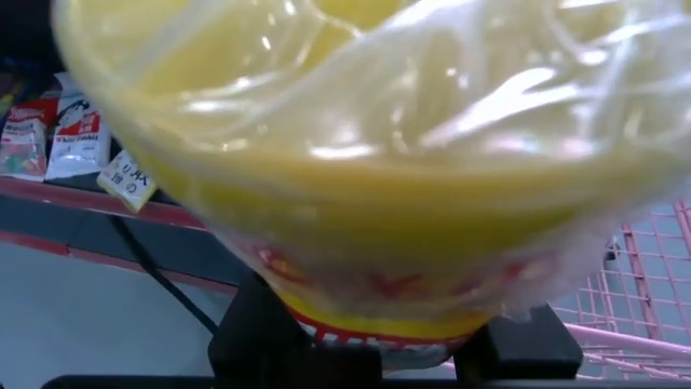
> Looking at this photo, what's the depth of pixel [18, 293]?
It's 112.5cm away.
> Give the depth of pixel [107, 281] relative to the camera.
Roughly 107.8cm from the viewpoint.
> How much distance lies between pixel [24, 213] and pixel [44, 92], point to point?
It's about 59.9cm.
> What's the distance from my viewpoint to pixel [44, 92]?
Somewhere near 75.2cm.
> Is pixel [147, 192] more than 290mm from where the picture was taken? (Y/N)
Y
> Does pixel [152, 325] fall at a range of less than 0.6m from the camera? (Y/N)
N
